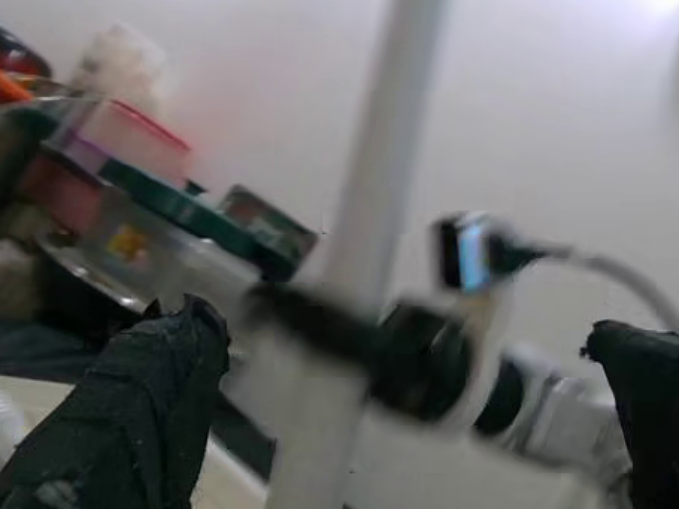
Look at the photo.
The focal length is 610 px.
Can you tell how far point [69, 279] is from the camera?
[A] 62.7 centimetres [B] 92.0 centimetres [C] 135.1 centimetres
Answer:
B
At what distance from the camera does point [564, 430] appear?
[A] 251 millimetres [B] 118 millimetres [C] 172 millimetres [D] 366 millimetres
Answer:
D
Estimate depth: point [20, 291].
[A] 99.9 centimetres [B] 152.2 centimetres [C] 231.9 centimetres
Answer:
A
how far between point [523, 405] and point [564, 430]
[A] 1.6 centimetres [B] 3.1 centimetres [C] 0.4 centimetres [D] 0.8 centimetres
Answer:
B
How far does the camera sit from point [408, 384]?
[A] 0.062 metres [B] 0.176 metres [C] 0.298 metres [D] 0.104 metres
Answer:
C
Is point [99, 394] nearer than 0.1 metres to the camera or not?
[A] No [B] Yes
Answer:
B
